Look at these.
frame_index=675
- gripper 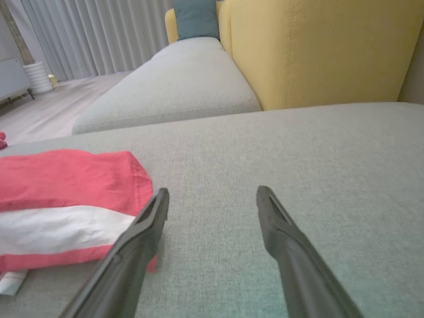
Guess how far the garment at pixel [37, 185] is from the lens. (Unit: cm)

Around 17.5 centimetres.

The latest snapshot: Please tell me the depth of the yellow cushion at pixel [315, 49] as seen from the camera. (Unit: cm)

Roughly 47.0 centimetres from the viewpoint.

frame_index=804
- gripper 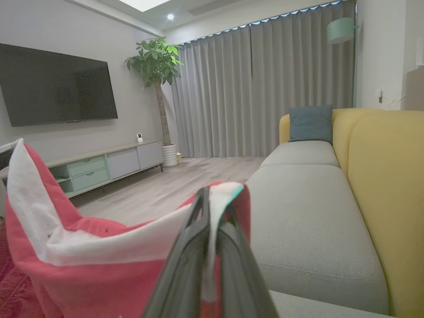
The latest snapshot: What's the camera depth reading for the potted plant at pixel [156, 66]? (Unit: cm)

Estimated at 337.5 centimetres.

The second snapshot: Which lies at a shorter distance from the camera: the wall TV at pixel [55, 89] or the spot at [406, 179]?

Pretty sure it's the spot at [406, 179].

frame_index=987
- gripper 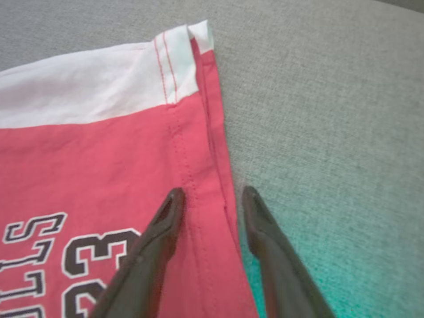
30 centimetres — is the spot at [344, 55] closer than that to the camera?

Yep

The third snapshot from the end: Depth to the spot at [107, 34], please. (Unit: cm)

Roughly 330.5 centimetres from the viewpoint.

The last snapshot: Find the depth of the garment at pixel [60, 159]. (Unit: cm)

It's roughly 11.3 centimetres from the lens.

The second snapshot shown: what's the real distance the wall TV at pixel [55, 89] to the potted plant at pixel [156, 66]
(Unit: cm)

Roughly 151.0 centimetres in a straight line.

